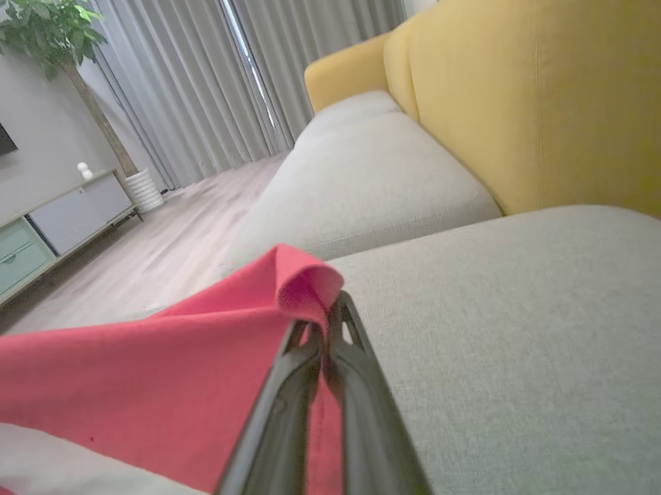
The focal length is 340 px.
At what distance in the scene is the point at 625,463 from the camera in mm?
171

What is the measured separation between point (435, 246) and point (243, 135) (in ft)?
11.907

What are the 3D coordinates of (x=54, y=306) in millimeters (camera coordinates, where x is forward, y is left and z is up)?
(1844, 1582, -333)

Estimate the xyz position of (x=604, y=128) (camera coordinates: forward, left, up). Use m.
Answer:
(0.463, -0.365, 0.160)

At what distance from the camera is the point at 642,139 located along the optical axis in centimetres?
46.3

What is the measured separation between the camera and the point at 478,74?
62.3cm

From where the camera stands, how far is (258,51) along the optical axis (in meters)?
3.335

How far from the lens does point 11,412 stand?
0.432 feet

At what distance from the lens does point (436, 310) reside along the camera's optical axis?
0.313m

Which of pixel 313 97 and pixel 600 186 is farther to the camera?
pixel 313 97

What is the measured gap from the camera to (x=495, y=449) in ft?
0.640

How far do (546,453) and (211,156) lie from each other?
4042mm

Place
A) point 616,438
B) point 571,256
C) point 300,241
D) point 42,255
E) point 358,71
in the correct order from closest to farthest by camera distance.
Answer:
point 616,438
point 571,256
point 300,241
point 42,255
point 358,71

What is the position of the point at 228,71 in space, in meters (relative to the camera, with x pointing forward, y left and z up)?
(3.424, 1.007, 1.732)

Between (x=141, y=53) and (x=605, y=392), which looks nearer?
(x=605, y=392)

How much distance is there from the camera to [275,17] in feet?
10.517

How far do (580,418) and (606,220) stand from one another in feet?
0.910

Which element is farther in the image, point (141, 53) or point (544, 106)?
point (141, 53)

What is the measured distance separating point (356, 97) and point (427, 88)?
139.2 centimetres

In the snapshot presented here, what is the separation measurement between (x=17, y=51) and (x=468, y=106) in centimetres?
349.4

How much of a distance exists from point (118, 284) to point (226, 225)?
68.3 cm

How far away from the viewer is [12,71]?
249.4 cm

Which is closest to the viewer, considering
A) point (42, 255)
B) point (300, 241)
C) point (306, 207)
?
point (300, 241)
